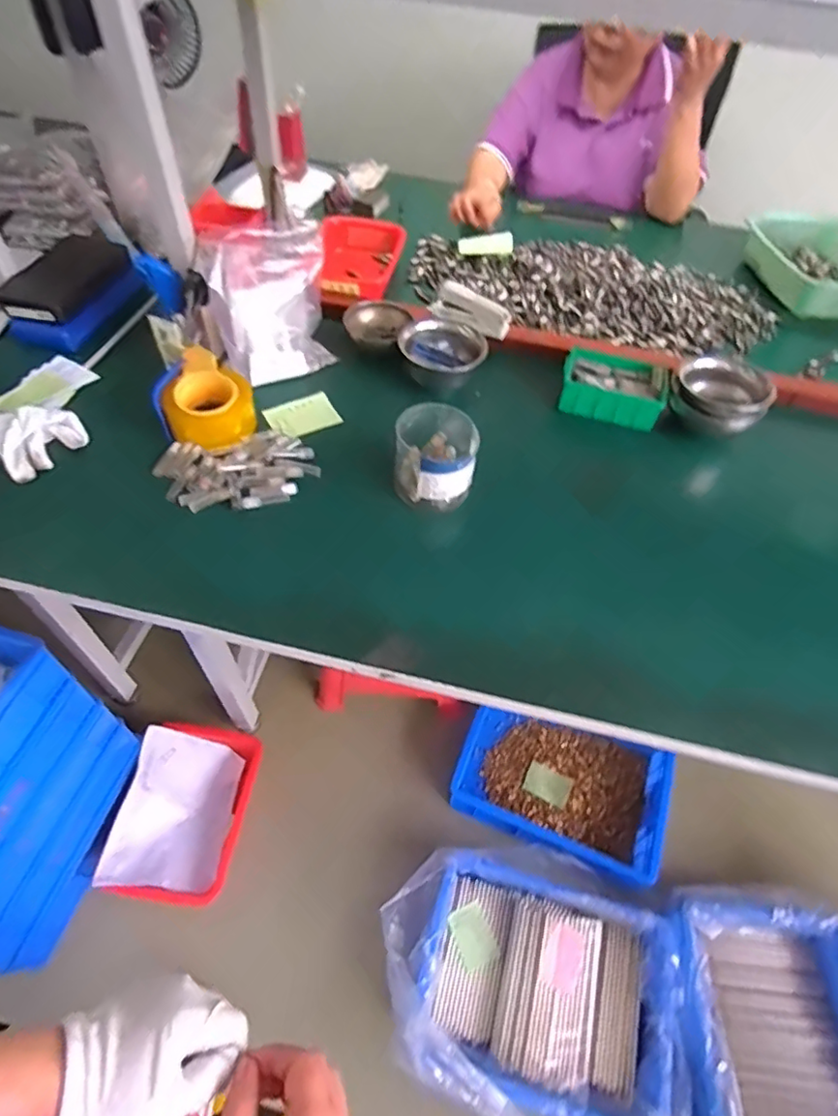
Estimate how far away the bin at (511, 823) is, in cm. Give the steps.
Edges: (454, 768), (667, 822)
True size: about 45.5 cm
Size in pixels = sqrt((667 - 454)^2 + (822 - 768)^2) = 220 px
Focal length: about 580 px
Distance = focal length * true size / size in pixels = 580 * 45.5 / 220 = 120.0 cm
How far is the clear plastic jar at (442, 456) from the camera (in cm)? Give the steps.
Edges: (437, 403), (437, 510)
True size: about 13.4 cm
Size in pixels = 510 - 403 = 107 px
Distance = focal length * true size / size in pixels = 580 * 13.4 / 107 = 72.6 cm
